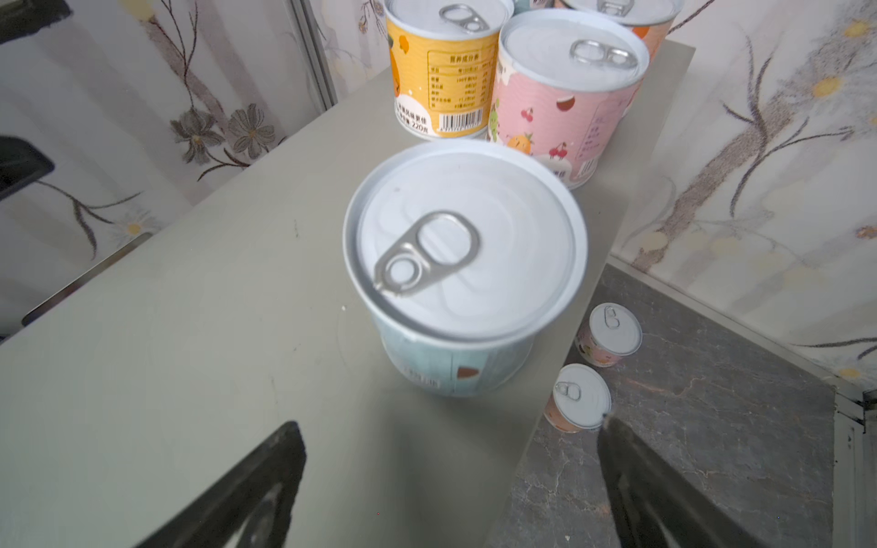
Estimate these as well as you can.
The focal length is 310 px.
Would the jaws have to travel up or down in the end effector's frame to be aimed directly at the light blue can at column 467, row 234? Move up.
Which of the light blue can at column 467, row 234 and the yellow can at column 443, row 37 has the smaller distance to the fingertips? That would be the light blue can.
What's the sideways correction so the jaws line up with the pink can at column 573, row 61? Probably 6.3 centimeters to the right.
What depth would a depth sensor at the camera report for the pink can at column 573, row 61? Around 15.4 centimeters.
